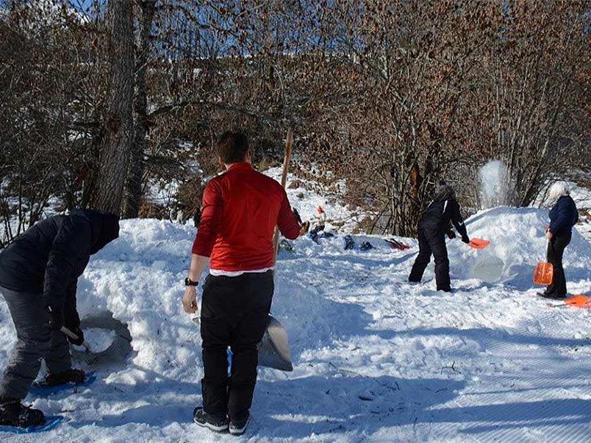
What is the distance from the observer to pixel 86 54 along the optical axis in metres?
11.5

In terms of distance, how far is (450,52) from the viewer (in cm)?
1373

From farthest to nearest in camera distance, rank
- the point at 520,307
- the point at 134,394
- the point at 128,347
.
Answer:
the point at 520,307 > the point at 128,347 > the point at 134,394

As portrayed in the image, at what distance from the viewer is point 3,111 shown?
1087cm

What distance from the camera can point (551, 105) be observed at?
49.6 ft

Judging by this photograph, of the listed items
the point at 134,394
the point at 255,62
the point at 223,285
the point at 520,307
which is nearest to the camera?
the point at 223,285

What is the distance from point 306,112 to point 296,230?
9792mm

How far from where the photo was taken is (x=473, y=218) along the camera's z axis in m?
10.4

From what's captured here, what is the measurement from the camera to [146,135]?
39.7 feet

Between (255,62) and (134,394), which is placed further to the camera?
(255,62)

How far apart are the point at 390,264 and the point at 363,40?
763 cm

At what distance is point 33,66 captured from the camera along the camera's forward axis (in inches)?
437

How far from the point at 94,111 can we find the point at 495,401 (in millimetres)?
9681

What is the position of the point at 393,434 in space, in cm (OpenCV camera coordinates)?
(65, 142, 346)

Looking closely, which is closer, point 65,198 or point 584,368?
point 584,368

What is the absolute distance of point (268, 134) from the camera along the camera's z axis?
11880 mm

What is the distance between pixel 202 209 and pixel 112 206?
16.5ft

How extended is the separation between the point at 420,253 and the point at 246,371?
4.83 m

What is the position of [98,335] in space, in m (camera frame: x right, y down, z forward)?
(-1.78, 1.03, 4.71)

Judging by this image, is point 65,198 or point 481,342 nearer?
point 481,342

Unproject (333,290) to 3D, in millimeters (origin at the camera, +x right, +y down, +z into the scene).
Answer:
(504, 922, 6887)

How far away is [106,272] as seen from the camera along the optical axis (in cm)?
502

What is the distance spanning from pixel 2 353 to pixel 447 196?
5657 mm
